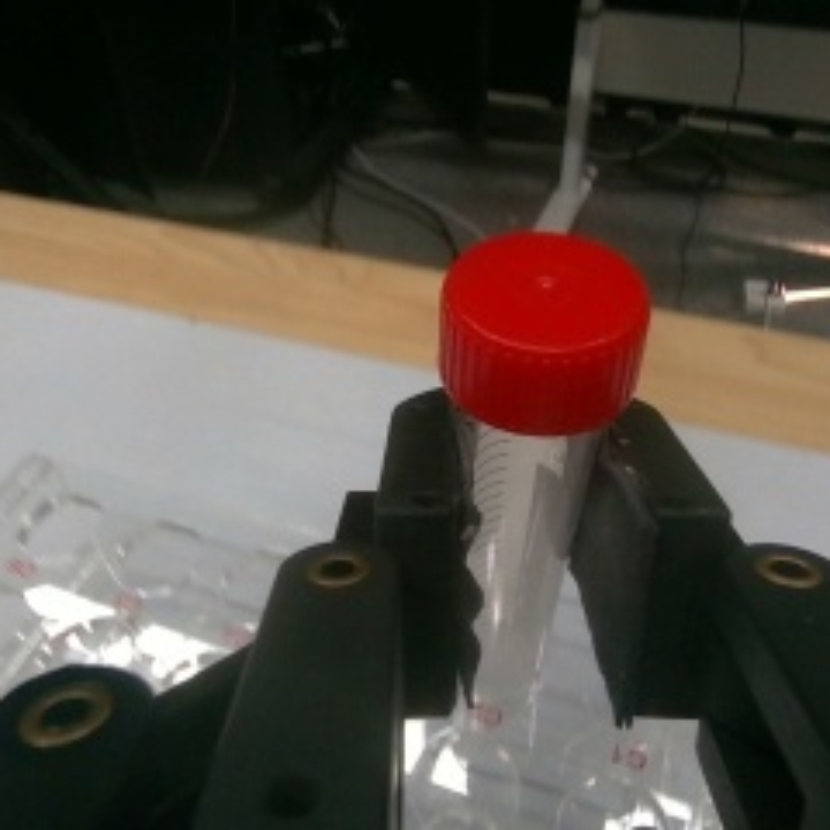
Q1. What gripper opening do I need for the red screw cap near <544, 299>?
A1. Best guess: 1.7 cm.

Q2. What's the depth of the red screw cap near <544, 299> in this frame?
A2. Approximately 6.2 cm.

